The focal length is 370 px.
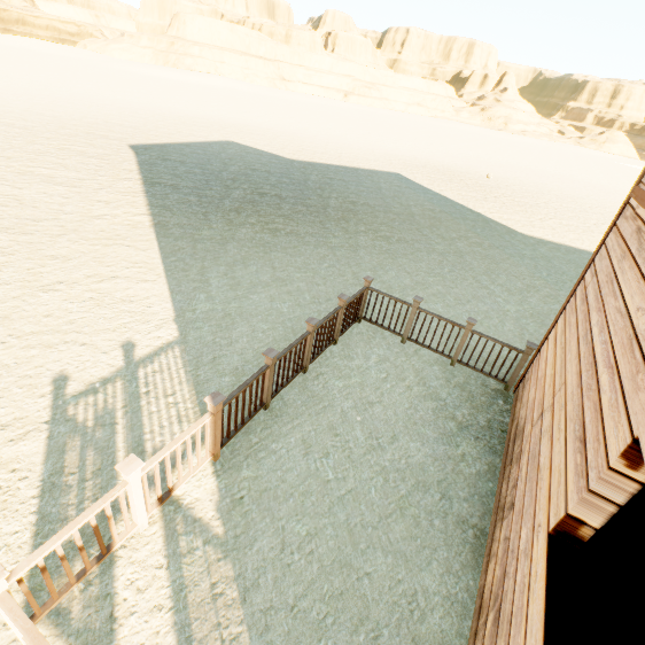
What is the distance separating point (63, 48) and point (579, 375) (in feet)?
286

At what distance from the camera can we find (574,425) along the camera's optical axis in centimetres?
319

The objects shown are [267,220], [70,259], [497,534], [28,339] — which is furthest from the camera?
[267,220]

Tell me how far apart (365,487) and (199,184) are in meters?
12.6

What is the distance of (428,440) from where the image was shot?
17.6 feet

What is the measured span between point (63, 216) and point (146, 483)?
883cm

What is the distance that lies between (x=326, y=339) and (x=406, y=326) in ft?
5.50

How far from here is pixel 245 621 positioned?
3.38 meters

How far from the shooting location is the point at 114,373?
547cm

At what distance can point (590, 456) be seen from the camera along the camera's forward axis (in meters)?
2.65

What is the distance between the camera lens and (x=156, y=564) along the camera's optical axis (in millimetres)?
3636

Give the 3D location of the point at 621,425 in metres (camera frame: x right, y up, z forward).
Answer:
(1.97, -0.67, 2.41)

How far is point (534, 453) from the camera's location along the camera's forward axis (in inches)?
155

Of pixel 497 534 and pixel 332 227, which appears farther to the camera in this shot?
pixel 332 227

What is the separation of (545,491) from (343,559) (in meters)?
2.09

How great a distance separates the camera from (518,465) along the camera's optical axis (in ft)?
14.3

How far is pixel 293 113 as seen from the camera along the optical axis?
4204 cm

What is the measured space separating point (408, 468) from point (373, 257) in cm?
679

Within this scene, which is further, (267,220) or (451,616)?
(267,220)

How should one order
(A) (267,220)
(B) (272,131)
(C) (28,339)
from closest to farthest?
1. (C) (28,339)
2. (A) (267,220)
3. (B) (272,131)

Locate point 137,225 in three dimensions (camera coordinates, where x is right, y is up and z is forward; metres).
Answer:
(-4.90, 2.59, 9.74)

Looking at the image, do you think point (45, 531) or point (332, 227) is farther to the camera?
point (332, 227)

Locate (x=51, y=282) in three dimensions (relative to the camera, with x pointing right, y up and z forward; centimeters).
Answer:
(-512, 77, 705)
